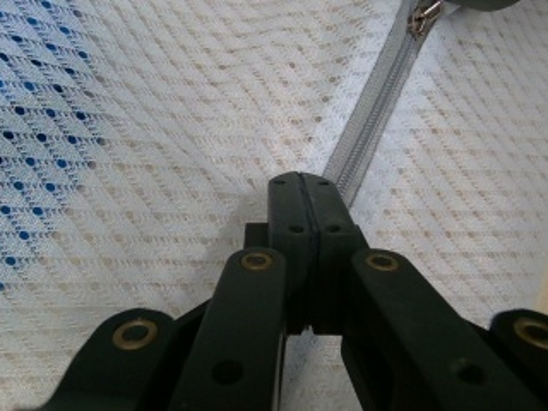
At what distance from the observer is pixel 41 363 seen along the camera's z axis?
96mm

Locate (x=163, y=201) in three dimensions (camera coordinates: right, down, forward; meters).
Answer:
(-0.032, -0.001, 0.109)

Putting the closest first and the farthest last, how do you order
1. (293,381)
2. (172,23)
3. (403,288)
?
1. (403,288)
2. (293,381)
3. (172,23)

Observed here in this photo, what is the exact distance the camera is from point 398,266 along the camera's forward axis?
69 mm

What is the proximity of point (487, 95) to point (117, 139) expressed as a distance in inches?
4.95

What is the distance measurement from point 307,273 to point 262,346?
0.091 feet

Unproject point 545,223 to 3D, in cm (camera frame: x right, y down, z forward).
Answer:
(9.1, 0.6, 12.4)

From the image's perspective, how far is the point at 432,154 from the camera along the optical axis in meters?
0.122

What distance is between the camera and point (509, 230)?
121mm

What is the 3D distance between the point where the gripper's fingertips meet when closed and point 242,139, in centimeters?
3.1

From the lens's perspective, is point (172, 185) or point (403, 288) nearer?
point (403, 288)

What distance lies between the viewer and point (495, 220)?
121mm

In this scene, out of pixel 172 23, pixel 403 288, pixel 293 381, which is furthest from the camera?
pixel 172 23

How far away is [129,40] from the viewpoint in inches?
4.62

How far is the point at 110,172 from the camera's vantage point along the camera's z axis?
4.22 inches

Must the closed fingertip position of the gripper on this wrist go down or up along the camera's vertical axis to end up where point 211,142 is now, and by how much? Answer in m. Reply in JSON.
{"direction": "up", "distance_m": 0.022}

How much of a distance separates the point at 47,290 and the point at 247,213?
0.058 metres

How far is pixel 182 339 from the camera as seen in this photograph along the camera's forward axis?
6.1 centimetres

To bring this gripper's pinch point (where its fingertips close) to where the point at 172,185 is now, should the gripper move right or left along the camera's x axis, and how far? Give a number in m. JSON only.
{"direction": "left", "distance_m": 0.040}

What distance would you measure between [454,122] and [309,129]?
52 mm

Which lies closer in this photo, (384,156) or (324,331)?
(324,331)

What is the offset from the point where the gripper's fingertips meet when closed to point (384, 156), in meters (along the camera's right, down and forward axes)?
(0.024, -0.017, 0.001)

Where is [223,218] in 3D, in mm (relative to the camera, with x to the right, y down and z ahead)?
(-15, 4, 110)

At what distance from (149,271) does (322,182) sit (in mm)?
54

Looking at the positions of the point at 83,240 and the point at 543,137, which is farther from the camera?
the point at 543,137

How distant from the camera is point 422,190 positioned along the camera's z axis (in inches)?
4.69

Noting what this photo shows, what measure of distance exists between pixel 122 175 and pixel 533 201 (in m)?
0.133
